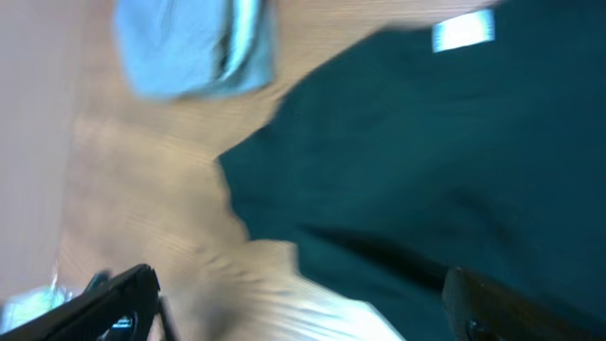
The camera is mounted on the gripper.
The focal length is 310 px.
gripper aim correction toward the grey garment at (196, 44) ... Left by 145 mm, up by 53 mm.
the black cloth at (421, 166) left-right relation to gripper ... Right.
remaining stroke from the jaw tips to the black cloth ... 250 mm.
